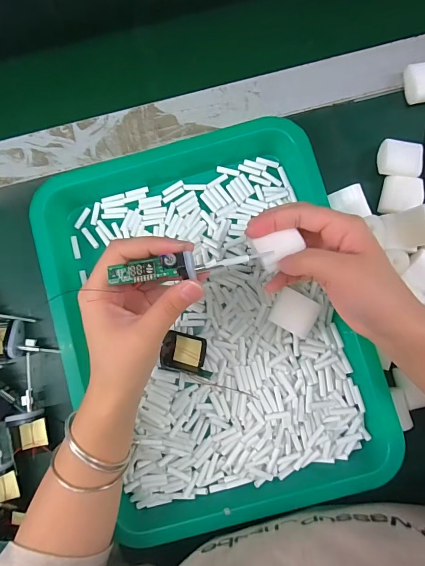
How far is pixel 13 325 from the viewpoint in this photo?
0.331 metres

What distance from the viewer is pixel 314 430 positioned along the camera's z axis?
12.36 inches

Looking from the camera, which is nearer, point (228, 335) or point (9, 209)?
point (228, 335)

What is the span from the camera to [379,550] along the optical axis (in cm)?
22.7

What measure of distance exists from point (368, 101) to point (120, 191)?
26.4cm

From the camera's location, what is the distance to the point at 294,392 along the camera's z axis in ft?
1.037

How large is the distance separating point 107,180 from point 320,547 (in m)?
0.340

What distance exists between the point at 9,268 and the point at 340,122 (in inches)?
14.23

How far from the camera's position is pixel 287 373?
1.048 ft

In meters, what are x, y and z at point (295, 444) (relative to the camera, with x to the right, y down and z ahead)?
(0.074, 0.143, 0.315)

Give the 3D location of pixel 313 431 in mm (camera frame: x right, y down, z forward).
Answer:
(89, 131, 314)

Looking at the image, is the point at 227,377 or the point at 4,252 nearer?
the point at 227,377

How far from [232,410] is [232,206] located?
0.190m

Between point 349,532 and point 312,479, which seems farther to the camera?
point 312,479

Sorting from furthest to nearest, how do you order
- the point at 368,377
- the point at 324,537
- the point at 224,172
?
1. the point at 224,172
2. the point at 368,377
3. the point at 324,537

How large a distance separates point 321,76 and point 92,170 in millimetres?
248

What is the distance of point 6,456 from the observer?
0.321m

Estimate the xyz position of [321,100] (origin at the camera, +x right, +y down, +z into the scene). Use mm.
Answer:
(109, -184, 358)

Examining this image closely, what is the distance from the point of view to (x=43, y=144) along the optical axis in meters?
0.361

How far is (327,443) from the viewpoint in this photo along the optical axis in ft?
1.011

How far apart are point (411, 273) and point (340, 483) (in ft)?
0.627

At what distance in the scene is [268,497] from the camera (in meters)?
0.300

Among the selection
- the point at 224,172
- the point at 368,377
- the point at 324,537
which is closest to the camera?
the point at 324,537
